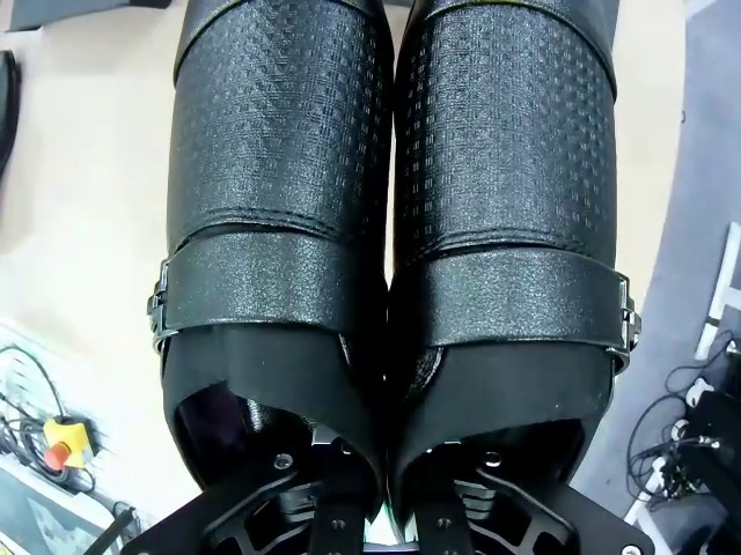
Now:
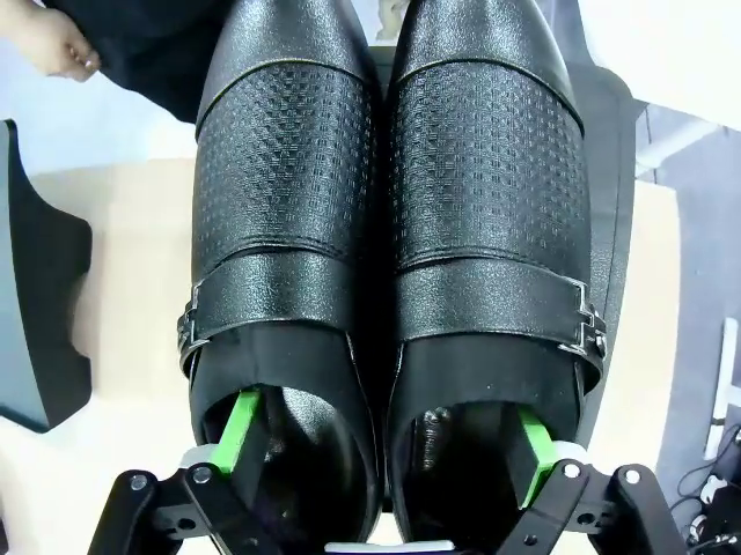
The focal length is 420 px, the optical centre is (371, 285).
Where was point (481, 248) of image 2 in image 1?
moved
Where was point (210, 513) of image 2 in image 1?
on the gripper
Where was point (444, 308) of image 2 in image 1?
moved
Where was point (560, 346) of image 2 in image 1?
moved
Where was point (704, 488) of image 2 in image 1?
[691, 390]
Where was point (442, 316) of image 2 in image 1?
moved
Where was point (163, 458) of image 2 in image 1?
hidden
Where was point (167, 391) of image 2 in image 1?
out of view
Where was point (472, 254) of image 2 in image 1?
moved
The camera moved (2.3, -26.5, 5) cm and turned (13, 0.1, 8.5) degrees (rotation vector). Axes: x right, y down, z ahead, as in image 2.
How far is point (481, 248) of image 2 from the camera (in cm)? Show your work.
Same point in image 1: it moved, so can't triangulate
Depth by eye ≈ 10.4 cm
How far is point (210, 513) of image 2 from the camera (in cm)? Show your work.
Same point in image 1: it moves with the camera, so can't triangulate
Depth by eye ≈ 7.7 cm
